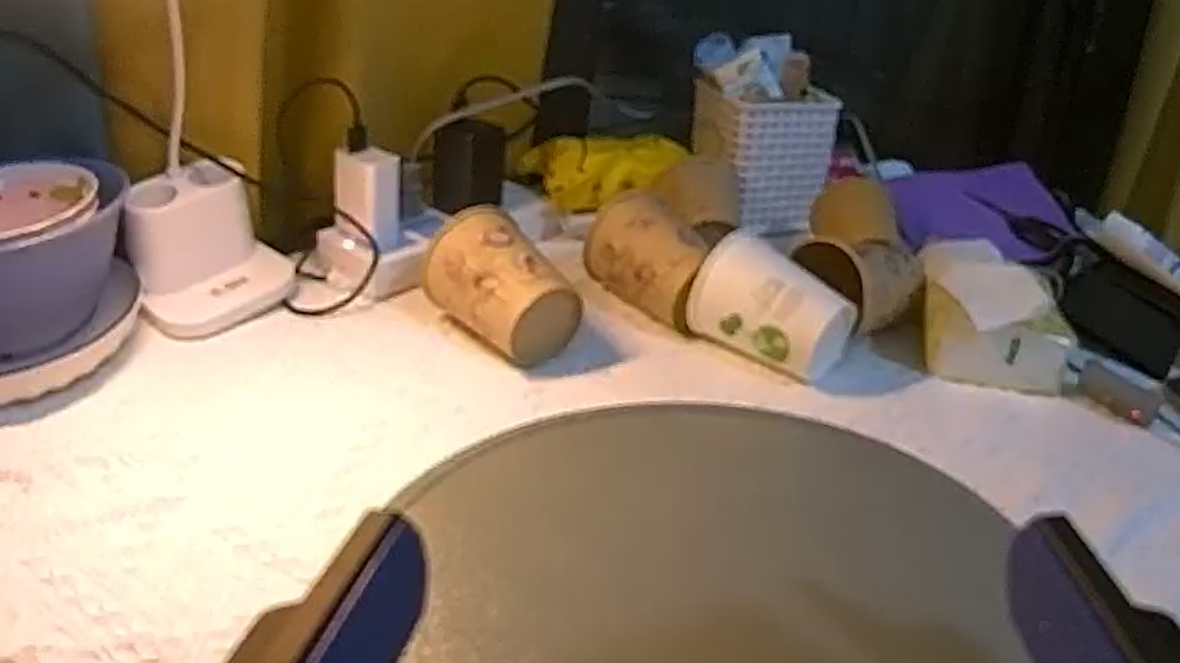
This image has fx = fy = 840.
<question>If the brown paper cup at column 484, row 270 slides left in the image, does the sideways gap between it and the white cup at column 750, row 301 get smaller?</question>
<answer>No</answer>
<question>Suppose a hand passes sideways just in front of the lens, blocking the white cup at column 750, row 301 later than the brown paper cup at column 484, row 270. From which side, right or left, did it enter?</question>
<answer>Left</answer>
